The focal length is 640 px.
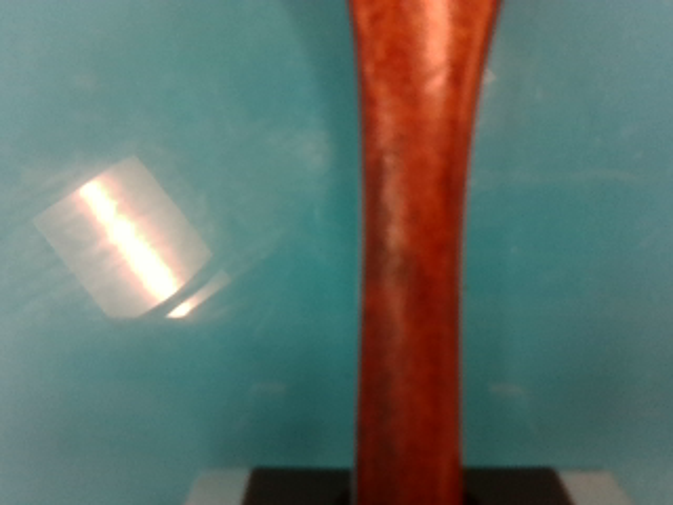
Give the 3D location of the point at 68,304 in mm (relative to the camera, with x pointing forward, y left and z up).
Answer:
(76, 33, -6)

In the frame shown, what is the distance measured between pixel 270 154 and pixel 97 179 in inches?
0.80

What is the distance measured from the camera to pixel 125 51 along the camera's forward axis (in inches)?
2.95

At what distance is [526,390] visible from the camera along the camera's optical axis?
76mm

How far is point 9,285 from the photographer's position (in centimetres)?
7.6

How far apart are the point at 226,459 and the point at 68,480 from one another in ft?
0.06

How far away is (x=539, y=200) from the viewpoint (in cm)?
7.5

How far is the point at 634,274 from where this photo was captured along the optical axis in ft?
0.25

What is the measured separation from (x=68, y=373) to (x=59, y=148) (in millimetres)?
26

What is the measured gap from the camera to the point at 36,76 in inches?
2.96

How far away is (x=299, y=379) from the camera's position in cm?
7.6

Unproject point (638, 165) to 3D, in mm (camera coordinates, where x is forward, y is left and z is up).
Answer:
(74, -33, 10)

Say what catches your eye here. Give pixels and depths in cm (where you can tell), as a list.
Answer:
- blue plate (190,127): 7.5 cm
- spoon handle (415,253)

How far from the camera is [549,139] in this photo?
7.4 centimetres

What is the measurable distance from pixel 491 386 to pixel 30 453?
0.181 feet
